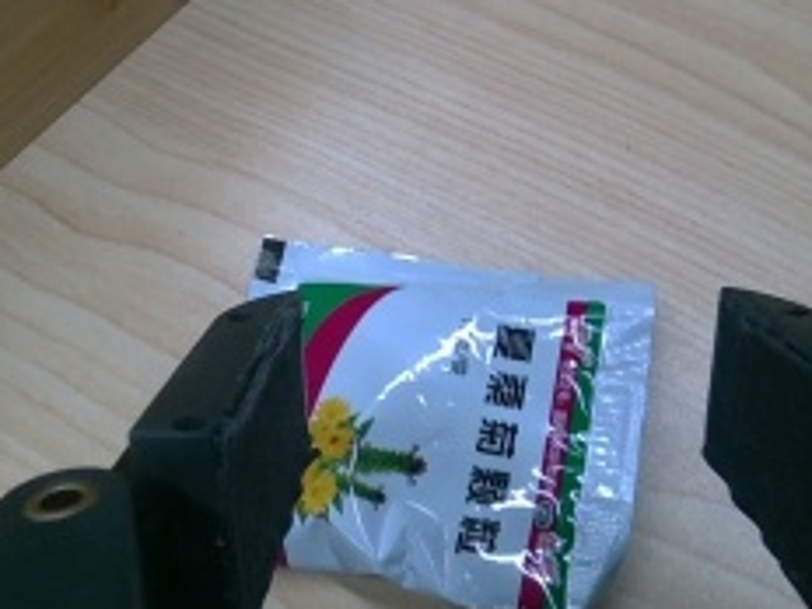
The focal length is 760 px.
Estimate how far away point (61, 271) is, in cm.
16.8
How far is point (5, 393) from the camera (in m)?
0.154
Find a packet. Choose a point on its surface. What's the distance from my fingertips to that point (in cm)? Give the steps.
Where the fingertips would meet: pixel (503, 334), depth ≈ 11.2 cm
Packet: pixel (477, 369), depth ≈ 14.2 cm
Forward = object depth − fingertip depth = 14.2 − 11.2 = 3.0 cm
Right of the fingertips ≈ -0.2 cm
Down from the fingertips ≈ 0.8 cm
Distance = √(forward² + right² + down²) = √(3.0² + (-0.2)² + 0.8²) = 3.1 cm
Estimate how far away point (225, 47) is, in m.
0.200
